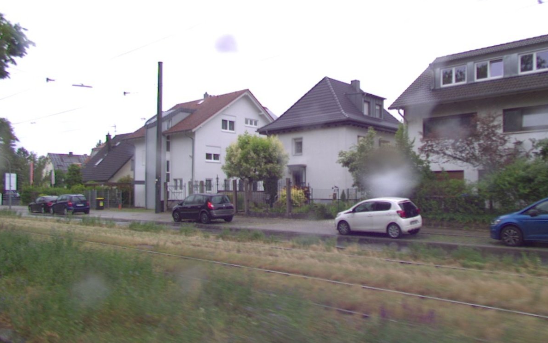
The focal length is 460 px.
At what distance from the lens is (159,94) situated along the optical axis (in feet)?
118

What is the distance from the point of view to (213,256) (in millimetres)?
11403

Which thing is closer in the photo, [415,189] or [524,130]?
[415,189]

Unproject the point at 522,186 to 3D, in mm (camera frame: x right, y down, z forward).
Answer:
(9394, 570, 16747)

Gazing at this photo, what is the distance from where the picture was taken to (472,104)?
23.8 metres

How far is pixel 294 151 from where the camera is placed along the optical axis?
3708 centimetres

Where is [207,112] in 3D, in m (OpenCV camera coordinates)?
(-6.30, -5.43, 44.61)

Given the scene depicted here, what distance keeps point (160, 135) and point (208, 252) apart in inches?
1004

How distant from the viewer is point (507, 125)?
22542 mm

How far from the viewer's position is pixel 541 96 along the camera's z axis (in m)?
21.4

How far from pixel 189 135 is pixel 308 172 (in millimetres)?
12549

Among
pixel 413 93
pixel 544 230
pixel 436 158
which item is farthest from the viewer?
pixel 413 93

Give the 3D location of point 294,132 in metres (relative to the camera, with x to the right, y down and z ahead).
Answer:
(1.68, -2.99, 37.01)

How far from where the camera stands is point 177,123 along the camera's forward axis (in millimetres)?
44654

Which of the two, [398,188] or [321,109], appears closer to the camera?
[398,188]

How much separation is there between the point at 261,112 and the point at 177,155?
30.8 feet

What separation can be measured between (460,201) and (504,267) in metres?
10.1

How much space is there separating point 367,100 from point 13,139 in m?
29.0

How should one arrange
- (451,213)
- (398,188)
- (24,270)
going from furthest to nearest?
(398,188) > (451,213) > (24,270)

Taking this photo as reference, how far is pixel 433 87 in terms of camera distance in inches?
1023

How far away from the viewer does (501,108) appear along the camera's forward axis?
74.5ft

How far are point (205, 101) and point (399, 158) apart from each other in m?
31.8

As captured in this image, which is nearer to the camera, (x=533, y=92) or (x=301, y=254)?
(x=301, y=254)
